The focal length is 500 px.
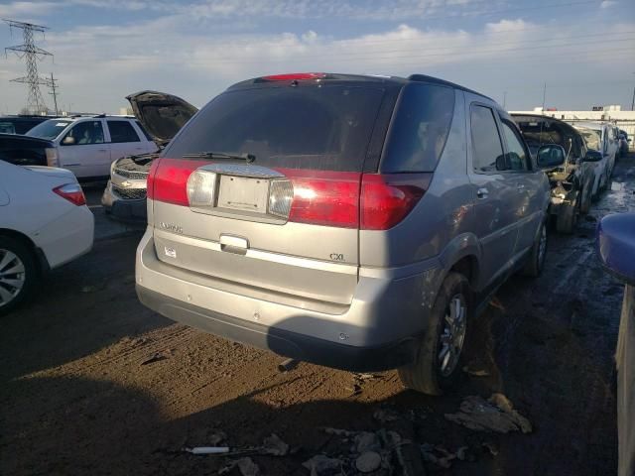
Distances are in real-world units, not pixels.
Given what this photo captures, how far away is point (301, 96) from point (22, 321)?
3180 mm

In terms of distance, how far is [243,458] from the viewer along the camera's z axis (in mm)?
2547

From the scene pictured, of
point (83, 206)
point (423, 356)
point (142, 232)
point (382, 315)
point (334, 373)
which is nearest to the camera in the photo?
point (382, 315)

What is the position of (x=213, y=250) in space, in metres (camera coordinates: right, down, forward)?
(-0.60, 0.07, 2.88)

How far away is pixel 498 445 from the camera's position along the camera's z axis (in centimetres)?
273

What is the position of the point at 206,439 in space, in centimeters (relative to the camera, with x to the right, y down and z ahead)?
(-60, 110, 271)

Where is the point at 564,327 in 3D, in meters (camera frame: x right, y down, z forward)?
(2.19, 0.80, 4.40)

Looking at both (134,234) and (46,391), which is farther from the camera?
(134,234)

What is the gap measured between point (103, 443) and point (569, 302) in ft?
14.5

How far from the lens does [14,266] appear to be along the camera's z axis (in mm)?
4410

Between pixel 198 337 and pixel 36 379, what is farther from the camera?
pixel 198 337

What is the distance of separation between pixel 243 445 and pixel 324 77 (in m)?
2.13

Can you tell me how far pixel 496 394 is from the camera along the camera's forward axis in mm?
3207

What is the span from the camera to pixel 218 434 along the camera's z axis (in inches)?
108

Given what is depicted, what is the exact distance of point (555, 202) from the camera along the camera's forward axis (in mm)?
7969

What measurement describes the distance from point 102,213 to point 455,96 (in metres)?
7.85

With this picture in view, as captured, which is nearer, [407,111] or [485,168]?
[407,111]

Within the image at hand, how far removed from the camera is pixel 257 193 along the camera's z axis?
266cm

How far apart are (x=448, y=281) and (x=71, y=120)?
11.8 m

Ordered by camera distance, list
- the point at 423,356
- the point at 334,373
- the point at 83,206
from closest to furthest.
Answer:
the point at 423,356, the point at 334,373, the point at 83,206

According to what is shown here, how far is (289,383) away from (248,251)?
3.59 feet

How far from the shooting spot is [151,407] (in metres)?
3.02

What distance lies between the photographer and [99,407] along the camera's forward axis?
3010mm
